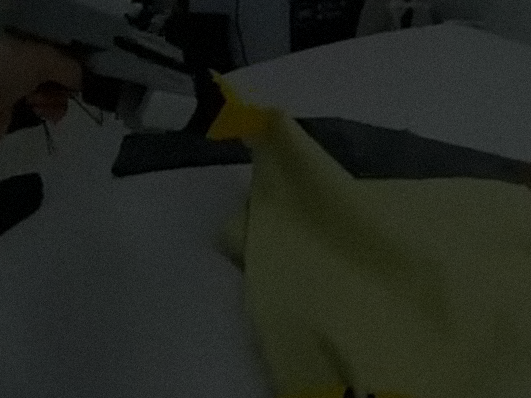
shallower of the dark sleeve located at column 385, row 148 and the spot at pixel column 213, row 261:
the spot at pixel column 213, row 261
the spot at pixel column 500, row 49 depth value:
0.660m
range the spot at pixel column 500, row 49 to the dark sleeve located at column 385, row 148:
0.602m
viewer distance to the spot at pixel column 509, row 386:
0.139m
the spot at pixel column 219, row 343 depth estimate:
0.199m
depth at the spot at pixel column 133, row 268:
0.253m
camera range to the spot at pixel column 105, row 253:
0.269m
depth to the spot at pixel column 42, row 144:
0.452m
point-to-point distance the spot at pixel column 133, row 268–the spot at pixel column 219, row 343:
0.095m
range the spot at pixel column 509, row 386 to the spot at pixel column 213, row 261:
0.199m
